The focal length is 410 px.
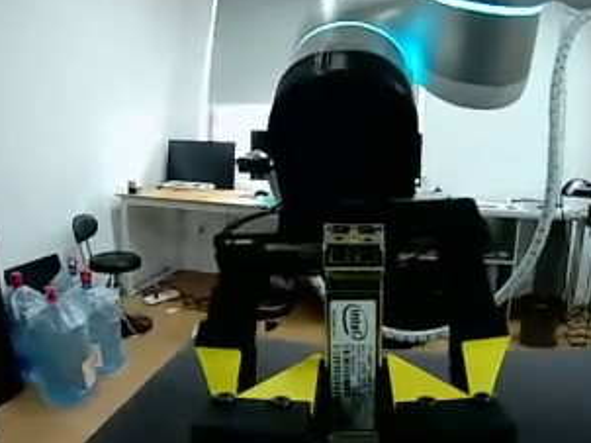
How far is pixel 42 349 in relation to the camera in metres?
1.44

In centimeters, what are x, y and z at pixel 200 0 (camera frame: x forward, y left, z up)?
(308.1, 86.0, 183.9)

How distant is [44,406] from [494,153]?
304.7cm

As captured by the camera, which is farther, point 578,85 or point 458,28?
point 578,85

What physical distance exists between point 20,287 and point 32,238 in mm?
485

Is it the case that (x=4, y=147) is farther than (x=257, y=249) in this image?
Yes

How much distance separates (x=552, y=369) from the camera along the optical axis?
0.47 metres

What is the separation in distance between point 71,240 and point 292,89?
252.9cm

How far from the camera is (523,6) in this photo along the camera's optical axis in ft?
0.75

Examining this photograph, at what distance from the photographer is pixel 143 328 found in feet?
7.50

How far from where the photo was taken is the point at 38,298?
5.031 feet

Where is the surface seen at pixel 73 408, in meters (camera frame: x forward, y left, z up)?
(1.451, 0.974, -0.795)

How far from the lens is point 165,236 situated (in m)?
3.24

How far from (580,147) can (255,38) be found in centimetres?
260.2

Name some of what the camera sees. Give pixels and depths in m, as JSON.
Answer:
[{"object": "optical module", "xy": [351, 295], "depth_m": 0.099}]

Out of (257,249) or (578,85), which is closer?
(257,249)

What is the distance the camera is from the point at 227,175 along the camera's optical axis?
3171mm

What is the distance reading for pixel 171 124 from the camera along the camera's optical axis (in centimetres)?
325.1
